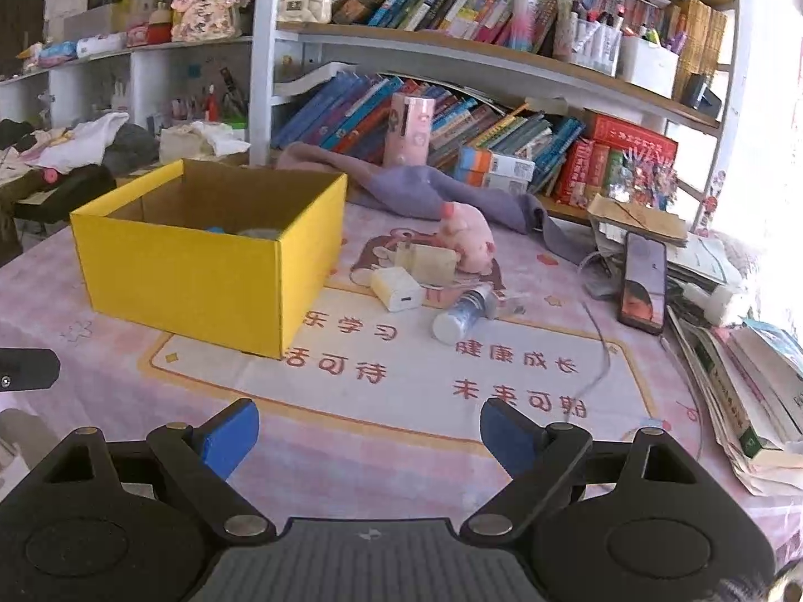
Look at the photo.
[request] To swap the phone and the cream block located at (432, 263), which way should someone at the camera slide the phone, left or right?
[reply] left
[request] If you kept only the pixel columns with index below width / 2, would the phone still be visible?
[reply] no
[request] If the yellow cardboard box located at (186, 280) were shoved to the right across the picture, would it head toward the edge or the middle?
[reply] the middle
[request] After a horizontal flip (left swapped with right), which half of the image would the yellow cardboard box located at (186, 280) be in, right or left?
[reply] right
